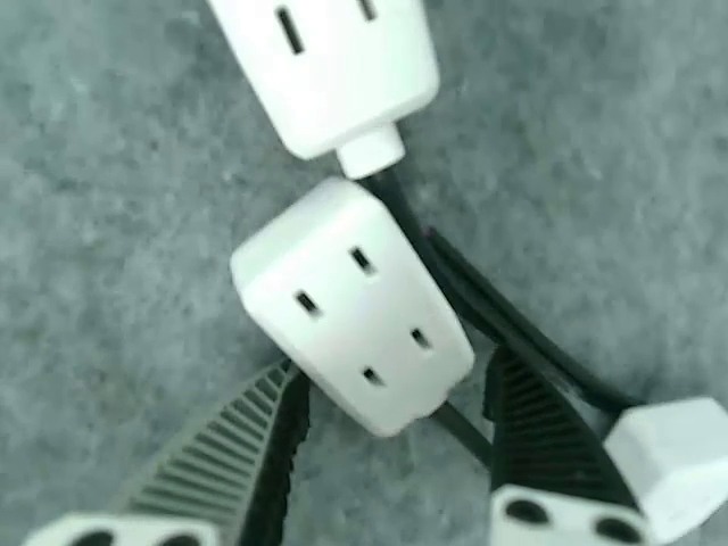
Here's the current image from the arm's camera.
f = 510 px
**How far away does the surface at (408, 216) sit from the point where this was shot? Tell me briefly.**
Somewhere near 10.9 centimetres.

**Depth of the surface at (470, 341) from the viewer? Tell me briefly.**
12.8 centimetres, roughly.

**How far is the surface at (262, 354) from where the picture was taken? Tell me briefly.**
Close to 11.4 centimetres.

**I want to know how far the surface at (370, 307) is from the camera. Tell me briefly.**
Somewhere near 9.6 centimetres.

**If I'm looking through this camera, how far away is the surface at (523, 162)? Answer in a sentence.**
The surface at (523, 162) sits about 11.8 centimetres away.

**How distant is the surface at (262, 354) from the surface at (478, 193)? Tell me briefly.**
About 6.1 centimetres, straight-line.

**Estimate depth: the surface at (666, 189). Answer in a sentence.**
The camera is 13.2 centimetres from the surface at (666, 189).

